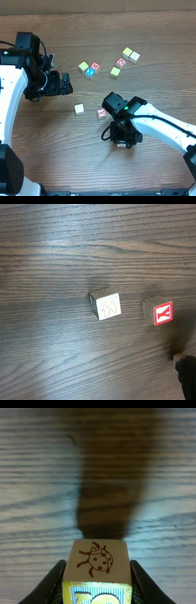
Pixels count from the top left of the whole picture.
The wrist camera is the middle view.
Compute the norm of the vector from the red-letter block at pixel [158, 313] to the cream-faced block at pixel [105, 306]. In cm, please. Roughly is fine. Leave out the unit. 8
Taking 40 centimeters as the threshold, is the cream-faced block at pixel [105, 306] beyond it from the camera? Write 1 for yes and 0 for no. 0
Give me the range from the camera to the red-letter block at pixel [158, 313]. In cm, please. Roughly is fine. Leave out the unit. 25
